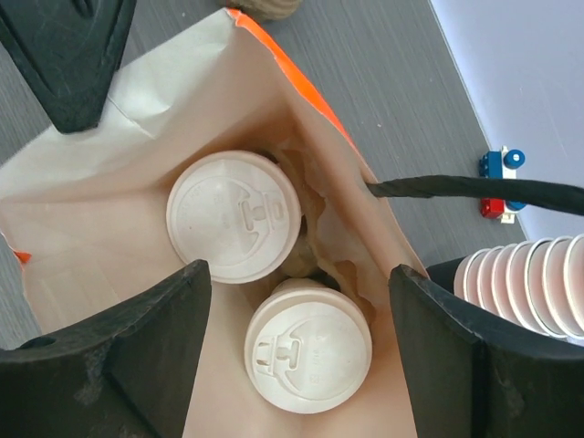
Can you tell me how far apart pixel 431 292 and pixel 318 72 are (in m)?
0.43

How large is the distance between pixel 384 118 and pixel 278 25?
17.9 cm

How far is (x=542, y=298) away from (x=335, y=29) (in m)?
0.41

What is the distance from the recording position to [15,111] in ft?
1.10

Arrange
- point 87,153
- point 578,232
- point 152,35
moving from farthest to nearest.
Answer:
point 578,232, point 152,35, point 87,153

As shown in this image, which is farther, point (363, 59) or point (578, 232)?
point (578, 232)

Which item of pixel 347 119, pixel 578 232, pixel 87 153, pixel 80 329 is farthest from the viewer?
pixel 578 232

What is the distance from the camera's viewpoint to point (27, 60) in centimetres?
11.7

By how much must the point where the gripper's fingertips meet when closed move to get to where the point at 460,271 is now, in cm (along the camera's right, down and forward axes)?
(17.0, 3.4, 24.9)

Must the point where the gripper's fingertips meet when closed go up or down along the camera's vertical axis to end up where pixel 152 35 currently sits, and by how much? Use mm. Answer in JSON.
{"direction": "up", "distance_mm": 205}

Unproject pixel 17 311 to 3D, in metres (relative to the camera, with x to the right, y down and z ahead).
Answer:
(-0.210, 0.071, 0.308)

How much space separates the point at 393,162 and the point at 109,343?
487mm

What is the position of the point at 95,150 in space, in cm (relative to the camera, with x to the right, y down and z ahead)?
(-7.0, -2.4, 14.3)

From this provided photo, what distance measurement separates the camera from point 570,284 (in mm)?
293

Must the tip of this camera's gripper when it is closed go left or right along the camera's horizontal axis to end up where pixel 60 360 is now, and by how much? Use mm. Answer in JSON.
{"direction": "left", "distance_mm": 38}

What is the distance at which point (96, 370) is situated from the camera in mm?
70

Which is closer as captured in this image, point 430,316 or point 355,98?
point 430,316

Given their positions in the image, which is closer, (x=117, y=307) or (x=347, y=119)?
(x=117, y=307)

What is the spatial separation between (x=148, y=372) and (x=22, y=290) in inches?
11.09

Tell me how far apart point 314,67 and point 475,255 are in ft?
0.96

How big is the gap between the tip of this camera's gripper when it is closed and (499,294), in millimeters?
278

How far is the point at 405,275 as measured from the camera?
0.421 ft

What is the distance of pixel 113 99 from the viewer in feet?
0.44

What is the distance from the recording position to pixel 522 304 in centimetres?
33.1

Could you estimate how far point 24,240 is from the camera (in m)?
0.15

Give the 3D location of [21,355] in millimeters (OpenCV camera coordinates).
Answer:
(-43, 22, 63)

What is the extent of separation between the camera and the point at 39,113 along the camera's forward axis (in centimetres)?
34.3
